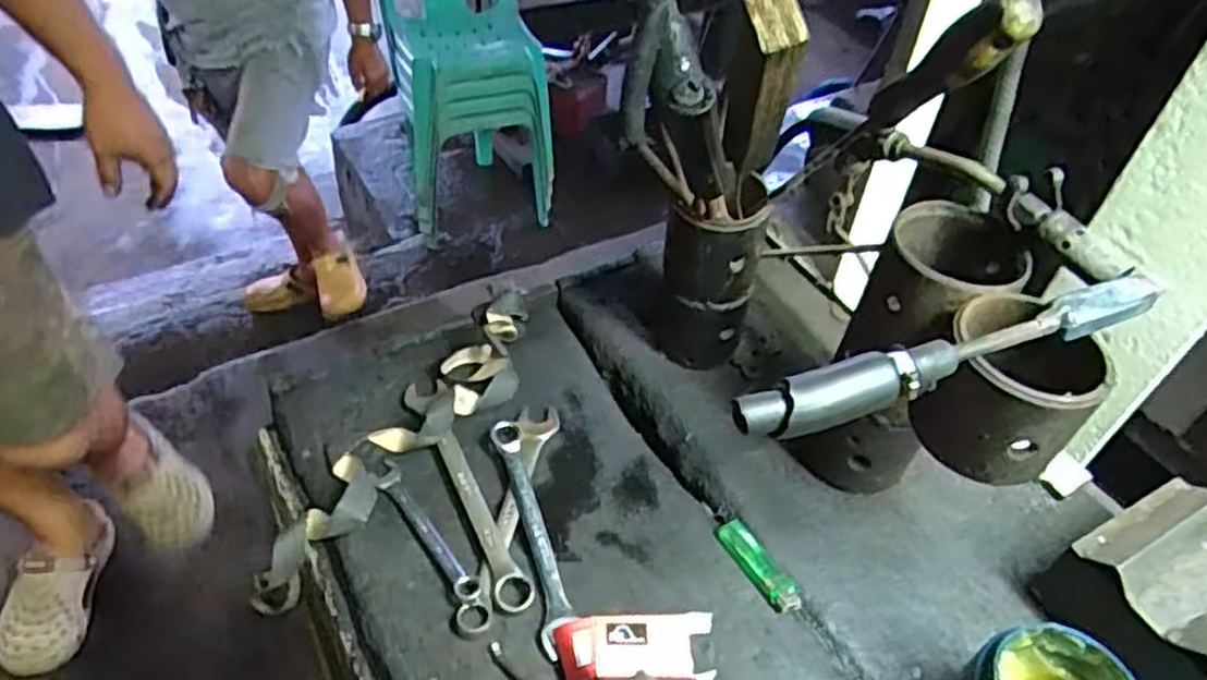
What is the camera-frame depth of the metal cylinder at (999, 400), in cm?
47.2
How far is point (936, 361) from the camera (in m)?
0.416
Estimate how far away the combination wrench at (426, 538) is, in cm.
60.3
